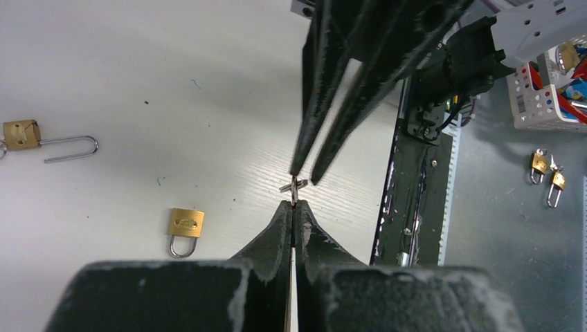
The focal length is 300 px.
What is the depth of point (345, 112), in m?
0.122
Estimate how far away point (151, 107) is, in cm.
37.2
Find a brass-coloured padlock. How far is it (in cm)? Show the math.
Pixel: (21, 131)
Endpoints: (20, 120), (24, 149)
Size in pixels = √((24 − 20)² + (149 − 120)²) = 29 px
Actual size ≈ 3.1 cm
Depth = focal length × actual size / size in pixels = 300 × 3.1 / 29 = 32.1 cm
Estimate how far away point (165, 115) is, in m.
0.376
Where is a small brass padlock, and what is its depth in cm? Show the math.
Pixel: (557, 180)
Endpoints: (552, 208), (560, 171)
Size in pixels = √((560 − 552)² + (208 − 171)²) = 38 px
Actual size ≈ 7.6 cm
Depth = focal length × actual size / size in pixels = 300 × 7.6 / 38 = 60.0 cm
